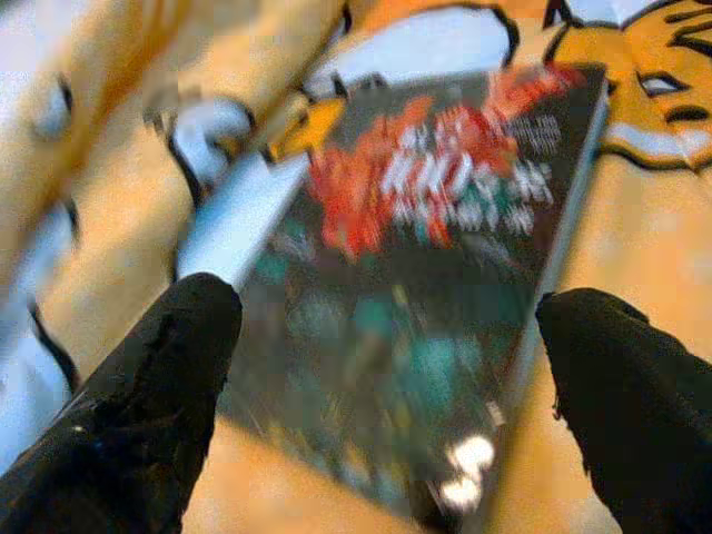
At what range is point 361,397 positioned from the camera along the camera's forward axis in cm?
16.5

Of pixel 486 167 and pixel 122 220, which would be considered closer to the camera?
pixel 486 167

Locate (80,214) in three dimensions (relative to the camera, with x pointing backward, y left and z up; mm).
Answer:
(-264, 159, 28)

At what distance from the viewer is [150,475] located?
62mm

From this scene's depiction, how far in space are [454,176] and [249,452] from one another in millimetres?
145

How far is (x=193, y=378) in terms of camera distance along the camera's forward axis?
7.6 cm

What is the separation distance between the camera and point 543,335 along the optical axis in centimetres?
10.1

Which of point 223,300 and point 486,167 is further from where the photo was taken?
point 486,167

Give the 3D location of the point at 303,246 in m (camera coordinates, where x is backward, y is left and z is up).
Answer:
(-0.224, 0.025, 0.008)

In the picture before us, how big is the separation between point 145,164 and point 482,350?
0.22 metres

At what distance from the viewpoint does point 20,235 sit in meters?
0.26

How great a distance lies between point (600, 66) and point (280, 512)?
0.23 metres

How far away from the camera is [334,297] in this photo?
0.20 m

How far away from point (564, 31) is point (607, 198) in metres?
0.12

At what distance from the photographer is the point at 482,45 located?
0.27 metres

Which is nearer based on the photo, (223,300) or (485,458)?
(223,300)

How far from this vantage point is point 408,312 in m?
0.18
